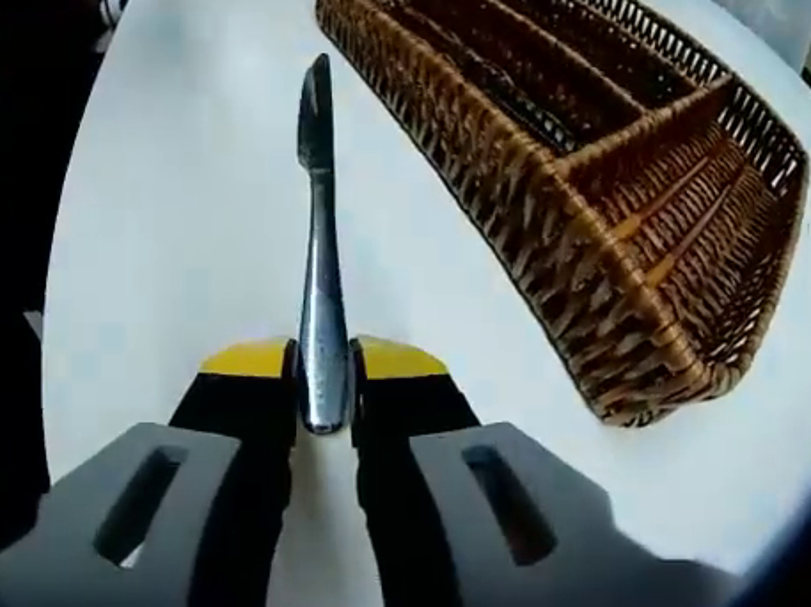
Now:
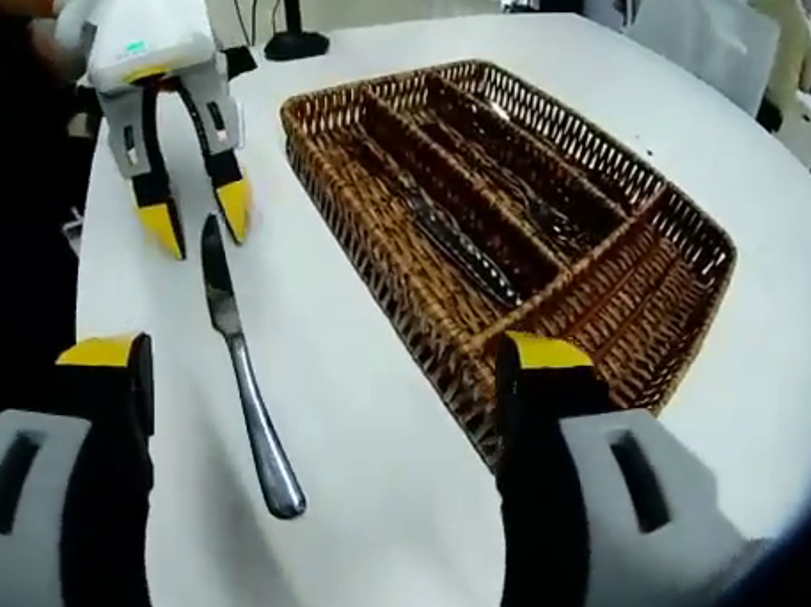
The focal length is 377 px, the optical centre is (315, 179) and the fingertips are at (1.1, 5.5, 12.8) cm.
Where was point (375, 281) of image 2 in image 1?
[417, 127]
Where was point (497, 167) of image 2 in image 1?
[551, 28]
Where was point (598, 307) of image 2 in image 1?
[676, 189]
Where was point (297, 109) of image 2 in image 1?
out of view
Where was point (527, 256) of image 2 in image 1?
[598, 103]
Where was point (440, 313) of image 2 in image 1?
[512, 126]
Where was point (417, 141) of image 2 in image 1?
out of view
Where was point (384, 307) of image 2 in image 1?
[429, 156]
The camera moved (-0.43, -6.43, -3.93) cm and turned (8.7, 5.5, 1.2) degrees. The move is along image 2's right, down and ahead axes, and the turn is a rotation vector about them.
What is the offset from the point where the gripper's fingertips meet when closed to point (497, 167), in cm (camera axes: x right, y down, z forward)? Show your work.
Match in image 1: (551, 28)
Lens distortion: too large to triangulate
Estimated depth ≈ 30.9 cm
Right of the camera ≈ 16.3 cm
Down from the camera ≈ -1.0 cm
From the fingertips = (right, down, depth) − fingertips = (16.3, -1.0, 30.9) − (1.1, 5.5, 12.8) = (15.2, -6.5, 18.1) cm
Would the fingertips close on that exact spot? no
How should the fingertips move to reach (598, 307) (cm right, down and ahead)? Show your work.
Match in image 1: (676, 189)
Lens distortion: too large to triangulate
Estimated depth ≈ 18.9 cm
Right of the camera ≈ 19.1 cm
Down from the camera ≈ 8.7 cm
From the fingertips = (right, down, depth) − fingertips = (19.1, 8.7, 18.9) − (1.1, 5.5, 12.8) = (18.0, 3.2, 6.1) cm
Would the fingertips close on that exact spot? no
